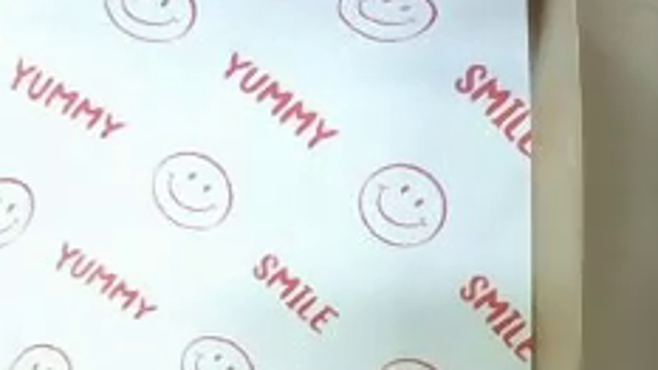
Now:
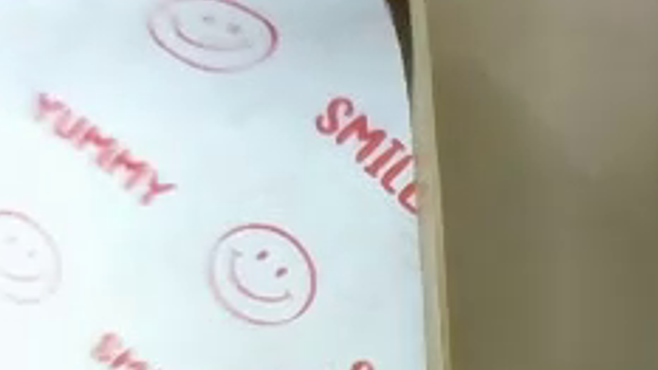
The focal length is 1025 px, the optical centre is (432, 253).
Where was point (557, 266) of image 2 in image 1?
[626, 204]
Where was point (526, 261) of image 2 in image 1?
[601, 199]
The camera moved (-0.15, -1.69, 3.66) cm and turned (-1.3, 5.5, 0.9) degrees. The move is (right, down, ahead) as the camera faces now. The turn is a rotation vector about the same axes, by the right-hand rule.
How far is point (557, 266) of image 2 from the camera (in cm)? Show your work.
In image 1: (626, 204)
Lens distortion: small
Without the rotation = (626, 204) rotated by (1.3, -5.5, -0.9) degrees = (525, 179)
Disparity in y = 179 - 266 = -87 px
Pixels from centre = 179 - 253 = -74 px
Depth = (focal length * move down - pixels from centre * move ahead) / disparity = (1025 * (-1.69) - (-74) * 3.66) / (-87) = (-1732.25 - (-270.84)) / (-87) = -1461.41 / (-87) = 16.8 cm
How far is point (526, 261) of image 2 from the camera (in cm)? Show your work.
In image 1: (601, 199)
Lens distortion: small
Without the rotation = (601, 199) rotated by (1.3, -5.5, -0.9) degrees = (500, 175)
Disparity in y = 175 - 261 = -86 px
Pixels from centre = 175 - 253 = -78 px
Depth = (focal length * move down - pixels from centre * move ahead) / disparity = (1025 * (-1.69) - (-78) * 3.66) / (-86) = (-1732.25 - (-285.48)) / (-86) = -1446.77 / (-86) = 16.8 cm
